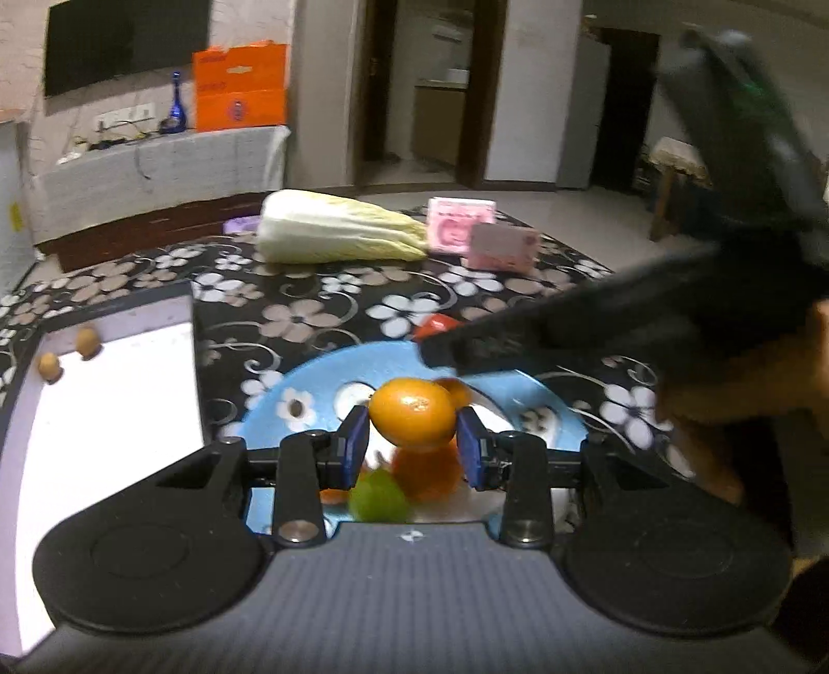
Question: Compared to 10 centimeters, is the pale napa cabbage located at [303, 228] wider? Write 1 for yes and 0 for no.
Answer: 0

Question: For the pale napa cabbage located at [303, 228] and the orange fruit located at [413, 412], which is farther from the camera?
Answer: The pale napa cabbage

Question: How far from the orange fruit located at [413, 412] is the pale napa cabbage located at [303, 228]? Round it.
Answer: 32 centimeters

